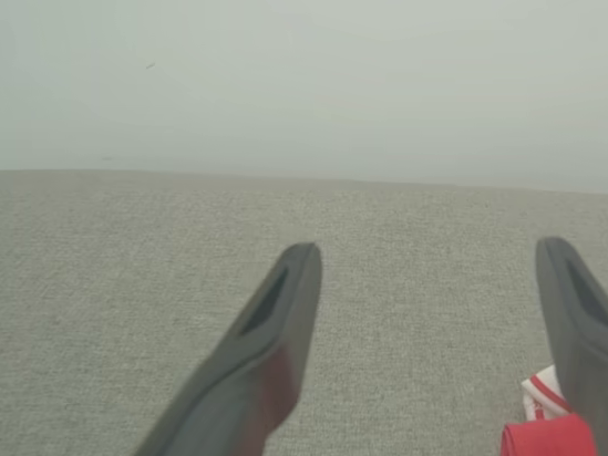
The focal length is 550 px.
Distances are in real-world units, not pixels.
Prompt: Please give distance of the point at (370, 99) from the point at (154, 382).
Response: ~16.5 inches

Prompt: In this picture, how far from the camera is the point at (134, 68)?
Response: ~25.4 inches

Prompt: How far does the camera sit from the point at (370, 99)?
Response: ~24.3 inches

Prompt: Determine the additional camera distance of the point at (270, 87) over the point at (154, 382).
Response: ~13.3 inches

